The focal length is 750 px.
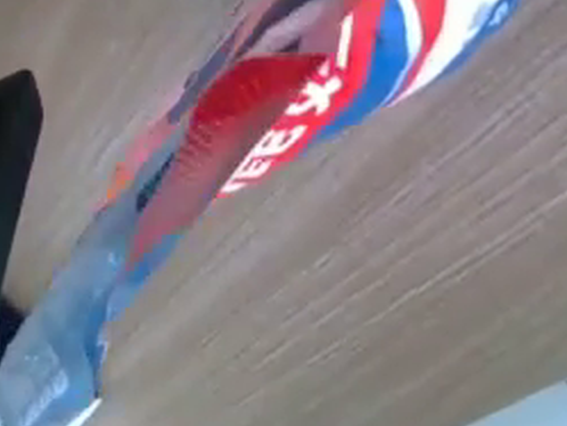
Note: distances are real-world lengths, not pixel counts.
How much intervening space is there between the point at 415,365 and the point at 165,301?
0.455 ft

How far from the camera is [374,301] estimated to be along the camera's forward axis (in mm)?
331

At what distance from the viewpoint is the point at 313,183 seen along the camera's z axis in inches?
12.36

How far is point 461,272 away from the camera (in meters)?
0.301

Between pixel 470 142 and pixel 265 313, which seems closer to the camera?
pixel 470 142

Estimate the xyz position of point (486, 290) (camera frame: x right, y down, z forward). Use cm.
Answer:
(7.9, 2.9, 29.9)

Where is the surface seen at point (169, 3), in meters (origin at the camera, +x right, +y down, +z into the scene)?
(-0.047, -0.087, 0.301)

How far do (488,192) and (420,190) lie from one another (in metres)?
0.026

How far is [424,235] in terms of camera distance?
0.300m

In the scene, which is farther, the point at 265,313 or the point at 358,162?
the point at 265,313

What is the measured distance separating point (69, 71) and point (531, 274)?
0.737ft

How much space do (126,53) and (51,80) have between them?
0.056 m

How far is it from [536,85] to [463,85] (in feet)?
0.081

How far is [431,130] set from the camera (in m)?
0.274

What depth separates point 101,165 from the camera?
373 mm

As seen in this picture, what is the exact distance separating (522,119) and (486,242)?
0.054m

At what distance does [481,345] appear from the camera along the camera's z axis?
314 mm

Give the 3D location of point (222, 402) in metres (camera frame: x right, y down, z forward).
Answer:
(-0.034, 0.102, 0.422)

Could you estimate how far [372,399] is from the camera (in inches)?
14.27

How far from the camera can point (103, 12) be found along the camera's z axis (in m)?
0.321
